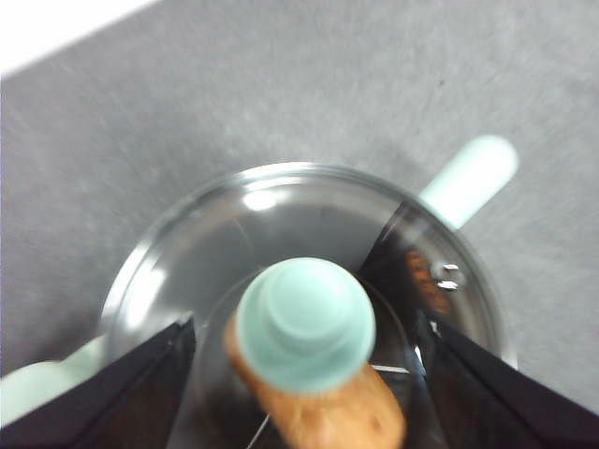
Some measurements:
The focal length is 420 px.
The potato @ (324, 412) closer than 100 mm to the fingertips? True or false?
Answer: true
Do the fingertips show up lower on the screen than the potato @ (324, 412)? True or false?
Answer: False.
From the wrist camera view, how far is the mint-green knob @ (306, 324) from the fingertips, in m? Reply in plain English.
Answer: The mint-green knob @ (306, 324) is located 0.006 m from the end effector's fingertips.
